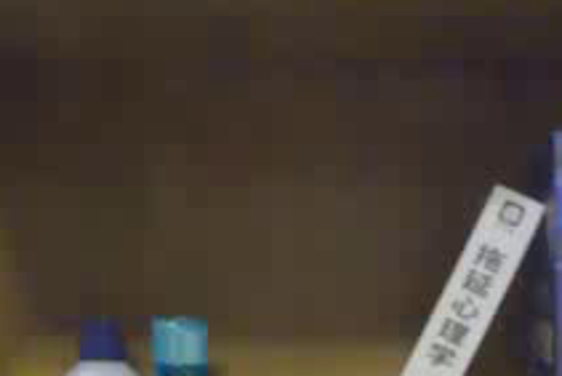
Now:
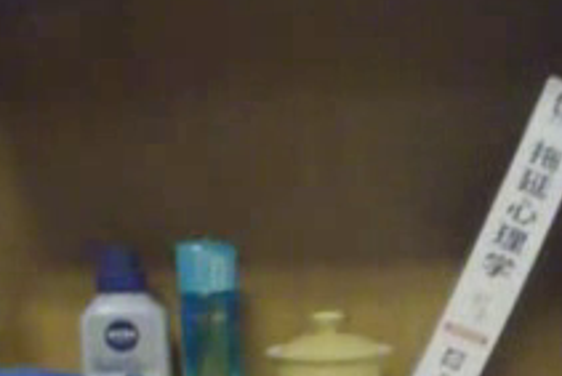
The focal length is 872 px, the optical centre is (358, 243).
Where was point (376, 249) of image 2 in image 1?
[339, 329]
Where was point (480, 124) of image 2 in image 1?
[439, 216]
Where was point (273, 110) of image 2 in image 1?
[246, 193]
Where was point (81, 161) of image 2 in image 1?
[67, 233]
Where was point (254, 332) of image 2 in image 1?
out of view
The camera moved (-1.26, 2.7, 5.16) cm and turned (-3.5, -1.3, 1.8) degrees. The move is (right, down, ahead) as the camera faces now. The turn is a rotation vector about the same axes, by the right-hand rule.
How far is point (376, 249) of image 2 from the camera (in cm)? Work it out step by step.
Same point in image 1: (339, 329)
Lens distortion: too large to triangulate
Depth by eye ~ 63.6 cm
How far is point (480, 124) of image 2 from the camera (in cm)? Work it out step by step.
Same point in image 1: (439, 216)
Lens distortion: too large to triangulate
Depth by eye ~ 63.6 cm
